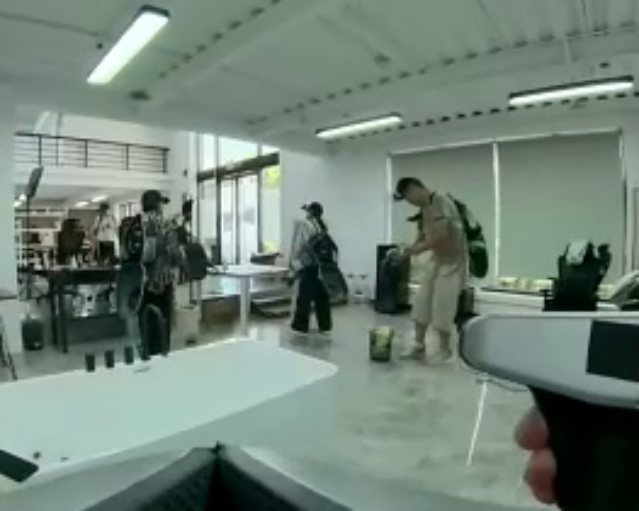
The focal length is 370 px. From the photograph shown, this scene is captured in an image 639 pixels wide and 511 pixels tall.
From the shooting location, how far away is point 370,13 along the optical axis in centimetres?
268.6

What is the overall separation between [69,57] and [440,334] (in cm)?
437.6

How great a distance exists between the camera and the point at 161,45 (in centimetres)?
279.1

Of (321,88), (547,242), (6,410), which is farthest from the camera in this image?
(547,242)

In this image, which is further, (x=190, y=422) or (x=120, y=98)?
(x=120, y=98)

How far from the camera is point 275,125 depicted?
16.710 ft

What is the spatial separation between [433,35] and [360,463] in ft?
10.925

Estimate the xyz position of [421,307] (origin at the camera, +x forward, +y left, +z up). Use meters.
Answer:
(3.700, -1.011, -0.504)

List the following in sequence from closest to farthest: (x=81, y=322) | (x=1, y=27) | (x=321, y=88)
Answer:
(x=1, y=27) < (x=81, y=322) < (x=321, y=88)

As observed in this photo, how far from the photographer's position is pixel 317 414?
66.12 inches

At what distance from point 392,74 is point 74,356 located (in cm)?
446.9

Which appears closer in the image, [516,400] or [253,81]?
[516,400]

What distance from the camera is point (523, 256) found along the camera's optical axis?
5539mm

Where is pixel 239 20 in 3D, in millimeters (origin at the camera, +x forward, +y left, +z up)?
(2608, 543, 1873)

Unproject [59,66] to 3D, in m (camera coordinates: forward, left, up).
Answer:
(2.678, 2.336, 1.857)

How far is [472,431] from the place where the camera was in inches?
90.76

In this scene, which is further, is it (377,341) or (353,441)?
(377,341)

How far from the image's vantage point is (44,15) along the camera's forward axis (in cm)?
194.0

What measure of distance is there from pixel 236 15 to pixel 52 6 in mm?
1390

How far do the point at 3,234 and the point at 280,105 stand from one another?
3.738 m

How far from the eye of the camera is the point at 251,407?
4.385ft

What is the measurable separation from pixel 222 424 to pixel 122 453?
0.398 m

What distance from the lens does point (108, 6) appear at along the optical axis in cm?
206.9
